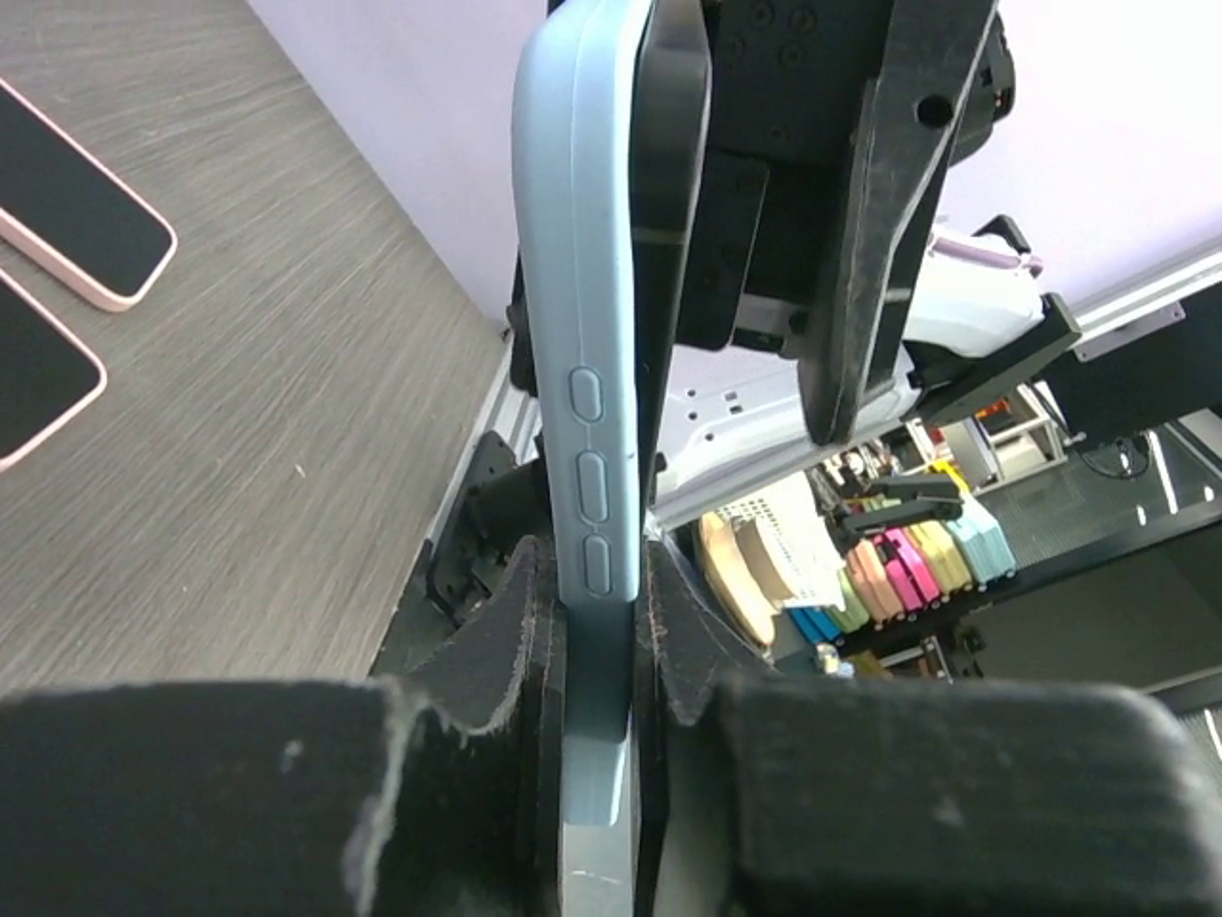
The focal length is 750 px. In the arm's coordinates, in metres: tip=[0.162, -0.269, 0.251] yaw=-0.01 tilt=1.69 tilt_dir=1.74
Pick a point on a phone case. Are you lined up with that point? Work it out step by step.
Phone case: at (41, 249)
Going straight down, the gripper lands at: (596, 554)
Offset right in the image ≈ -0.122 m
Offset up in the image ≈ 0.221 m
Image right, in the arm's axes = (cos(yaw), sin(yaw)) = (cos(-0.01), sin(-0.01)) = (1.000, -0.010)
Image up, in the arm's axes = (-sin(yaw), cos(yaw)) = (0.010, 1.000)
Move = offset right × image right + offset up × image up = -0.122 × (1.000, -0.010) + 0.221 × (0.010, 1.000) = (-0.120, 0.222) m
Goal = tip + move = (0.162, -0.269) + (-0.120, 0.222) = (0.042, -0.047) m
Length of the move = √((-0.120)² + 0.222²) = 0.252 m
Lined up (within 0.02 m)? 0.252 ≥ 0.02, so no
